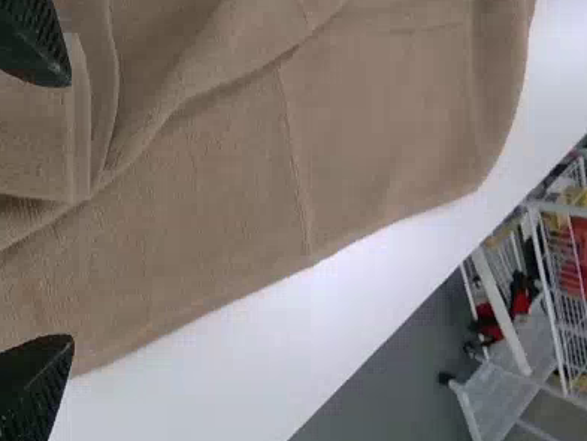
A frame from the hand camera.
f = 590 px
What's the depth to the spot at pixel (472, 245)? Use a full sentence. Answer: Along the camera's viewing axis, the spot at pixel (472, 245) is 0.574 m out.
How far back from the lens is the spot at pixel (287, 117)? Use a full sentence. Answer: The spot at pixel (287, 117) lies at roughly 0.412 m from the camera.
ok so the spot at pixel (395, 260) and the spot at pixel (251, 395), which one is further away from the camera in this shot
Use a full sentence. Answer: Out of the spot at pixel (395, 260) and the spot at pixel (251, 395), the one further from the camera is the spot at pixel (395, 260).
